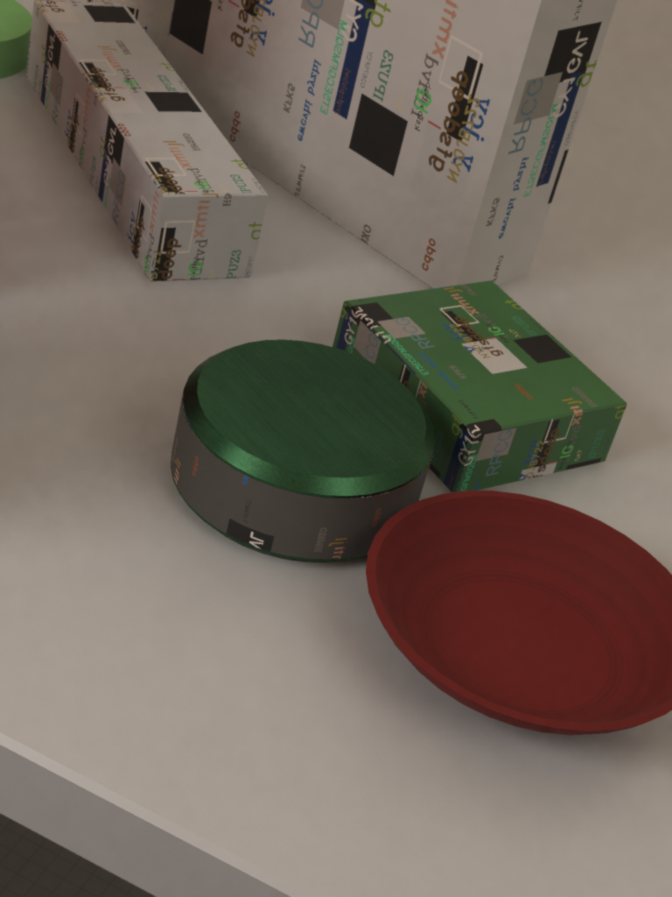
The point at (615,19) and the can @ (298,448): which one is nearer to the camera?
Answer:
the can @ (298,448)
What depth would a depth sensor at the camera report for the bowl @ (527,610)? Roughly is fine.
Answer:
Roughly 51 cm from the viewpoint.
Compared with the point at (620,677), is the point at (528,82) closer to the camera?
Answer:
no
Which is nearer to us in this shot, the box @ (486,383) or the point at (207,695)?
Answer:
That's the point at (207,695).
